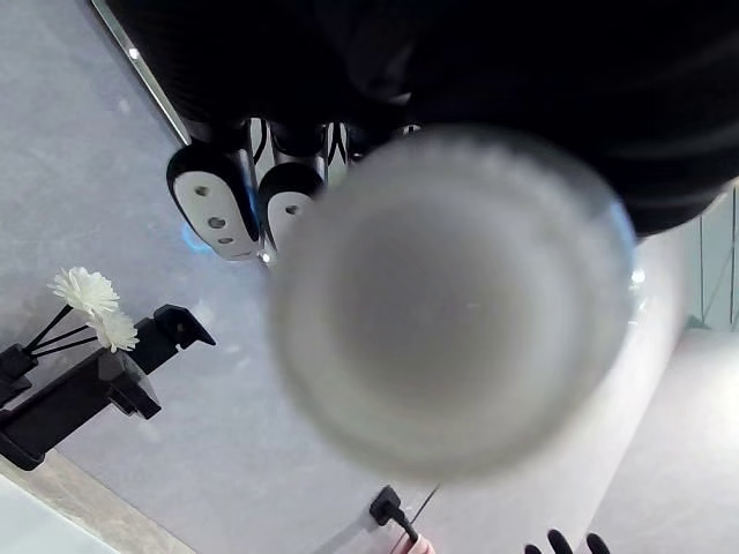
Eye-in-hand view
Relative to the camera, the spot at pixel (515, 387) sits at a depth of 3in.
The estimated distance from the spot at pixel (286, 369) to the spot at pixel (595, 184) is 4in.
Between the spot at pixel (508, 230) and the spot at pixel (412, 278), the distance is 1in.
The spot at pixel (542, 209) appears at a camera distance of 3in.
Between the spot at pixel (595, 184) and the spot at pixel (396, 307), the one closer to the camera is the spot at pixel (595, 184).
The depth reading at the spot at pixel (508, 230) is 3in.
